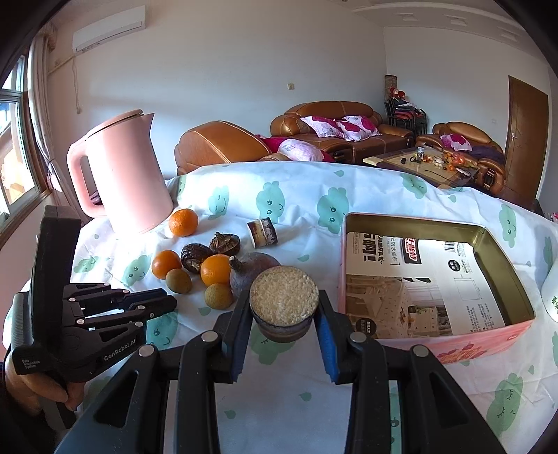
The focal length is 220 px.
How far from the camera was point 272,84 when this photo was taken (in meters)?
2.14

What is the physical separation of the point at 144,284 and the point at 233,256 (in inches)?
5.89

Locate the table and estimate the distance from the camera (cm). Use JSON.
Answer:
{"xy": [314, 412], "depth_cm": 11.2}

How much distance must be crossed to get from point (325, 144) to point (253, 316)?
207.1 centimetres

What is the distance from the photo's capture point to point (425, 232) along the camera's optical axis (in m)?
0.21

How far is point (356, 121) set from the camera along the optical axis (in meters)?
2.46

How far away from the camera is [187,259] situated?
222 millimetres

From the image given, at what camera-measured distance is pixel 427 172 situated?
127.6 centimetres

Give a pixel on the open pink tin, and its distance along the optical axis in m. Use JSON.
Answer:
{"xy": [432, 344], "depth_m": 0.102}

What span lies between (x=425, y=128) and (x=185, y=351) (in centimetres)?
449.7

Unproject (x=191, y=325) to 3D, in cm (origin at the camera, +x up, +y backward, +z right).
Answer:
(-8.1, -18.1, -8.6)

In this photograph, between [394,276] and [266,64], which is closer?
[394,276]

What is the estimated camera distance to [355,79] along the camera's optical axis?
106.77 inches

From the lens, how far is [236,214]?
1.086 feet

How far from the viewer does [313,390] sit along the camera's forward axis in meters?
0.13

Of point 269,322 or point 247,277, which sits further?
point 247,277

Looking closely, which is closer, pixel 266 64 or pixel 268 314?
pixel 268 314

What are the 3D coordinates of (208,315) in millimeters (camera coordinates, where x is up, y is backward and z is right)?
(-72, -190, -70)

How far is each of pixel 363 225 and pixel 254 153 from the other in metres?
1.03
